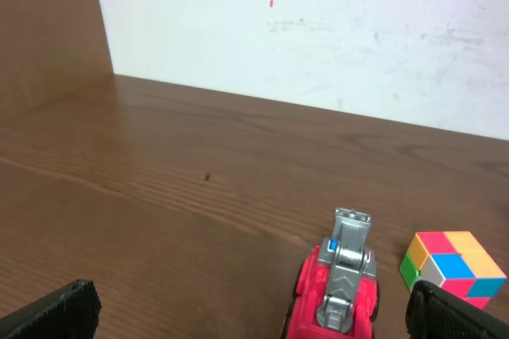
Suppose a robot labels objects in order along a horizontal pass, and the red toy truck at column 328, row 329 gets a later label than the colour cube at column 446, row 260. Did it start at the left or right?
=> Right
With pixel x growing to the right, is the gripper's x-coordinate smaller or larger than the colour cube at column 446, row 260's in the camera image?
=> Smaller
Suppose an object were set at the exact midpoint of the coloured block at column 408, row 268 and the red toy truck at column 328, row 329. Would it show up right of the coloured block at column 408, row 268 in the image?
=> No
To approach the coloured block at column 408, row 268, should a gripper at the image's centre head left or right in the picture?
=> Right
